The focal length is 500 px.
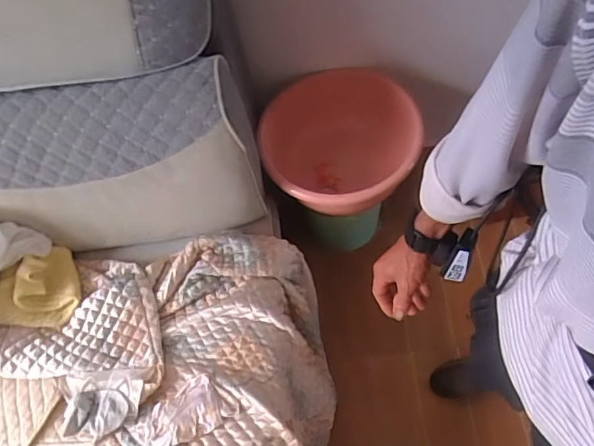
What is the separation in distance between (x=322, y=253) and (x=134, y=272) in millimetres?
502

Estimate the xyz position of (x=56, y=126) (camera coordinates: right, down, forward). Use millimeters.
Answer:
(-413, -164, 908)

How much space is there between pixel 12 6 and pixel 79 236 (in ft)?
1.456

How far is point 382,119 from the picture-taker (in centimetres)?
124.2

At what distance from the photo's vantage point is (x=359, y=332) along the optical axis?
1.335 metres

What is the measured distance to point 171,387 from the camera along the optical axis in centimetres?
94.7

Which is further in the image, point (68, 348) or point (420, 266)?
point (68, 348)

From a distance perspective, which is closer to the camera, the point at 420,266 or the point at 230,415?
the point at 420,266

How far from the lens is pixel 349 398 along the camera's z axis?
4.250 feet

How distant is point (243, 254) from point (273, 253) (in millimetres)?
64

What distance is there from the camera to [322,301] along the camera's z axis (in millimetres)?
1350

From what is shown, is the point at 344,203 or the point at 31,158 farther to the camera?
the point at 344,203

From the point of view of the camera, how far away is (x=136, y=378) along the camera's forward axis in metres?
0.934

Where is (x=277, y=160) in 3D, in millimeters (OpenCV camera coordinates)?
(-44, -144, 1183)

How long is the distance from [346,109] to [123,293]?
651 mm

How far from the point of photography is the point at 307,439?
3.473ft

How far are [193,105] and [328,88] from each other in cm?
39.9

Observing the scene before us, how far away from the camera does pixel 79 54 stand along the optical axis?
88.9 centimetres

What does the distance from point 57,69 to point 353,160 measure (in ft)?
2.143

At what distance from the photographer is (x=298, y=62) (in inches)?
43.07

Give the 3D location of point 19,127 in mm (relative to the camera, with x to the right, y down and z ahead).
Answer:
(-475, -163, 910)

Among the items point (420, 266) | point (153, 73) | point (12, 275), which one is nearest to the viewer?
point (420, 266)

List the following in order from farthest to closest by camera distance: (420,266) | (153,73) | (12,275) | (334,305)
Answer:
(334,305) > (12,275) > (153,73) > (420,266)
